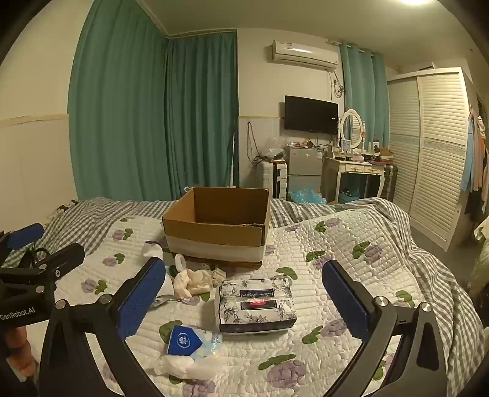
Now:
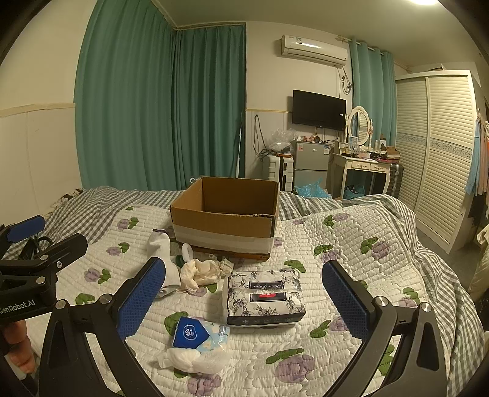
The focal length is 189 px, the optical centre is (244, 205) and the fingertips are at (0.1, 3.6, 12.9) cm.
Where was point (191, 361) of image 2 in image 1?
[185, 368]
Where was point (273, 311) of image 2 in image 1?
[264, 318]
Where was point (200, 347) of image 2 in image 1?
[193, 354]
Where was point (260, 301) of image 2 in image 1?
[251, 309]
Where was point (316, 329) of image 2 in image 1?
[308, 334]
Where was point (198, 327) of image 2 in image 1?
[191, 335]
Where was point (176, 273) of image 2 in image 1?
[169, 283]
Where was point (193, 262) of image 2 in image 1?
[186, 271]
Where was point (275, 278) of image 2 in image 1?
[266, 286]
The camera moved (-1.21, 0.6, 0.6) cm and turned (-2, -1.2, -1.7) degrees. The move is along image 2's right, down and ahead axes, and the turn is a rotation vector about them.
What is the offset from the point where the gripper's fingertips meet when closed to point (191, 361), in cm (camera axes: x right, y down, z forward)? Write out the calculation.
Match in image 1: (185, 368)
Lens distortion: too large to triangulate
Depth ≈ 16.5 cm
Right of the camera ≈ -6.4 cm
Down from the camera ≈ 19.1 cm
From the fingertips = (right, down, depth) - fingertips = (-6.4, 19.1, 16.5) - (0.1, 3.6, 12.9) = (-6.5, 15.5, 3.6) cm
Would the fingertips close on that exact spot? no
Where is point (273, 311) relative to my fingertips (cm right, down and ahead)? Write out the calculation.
Match in image 1: (264, 318)
Lens distortion: too large to triangulate
Depth ≈ 23.0 cm
Right of the camera ≈ 4.2 cm
Down from the camera ≈ 14.7 cm
From the fingertips = (right, down, depth) - fingertips = (4.2, 14.7, 23.0) - (0.1, 3.6, 12.9) = (4.1, 11.1, 10.1) cm
Would the fingertips close on that exact spot? no
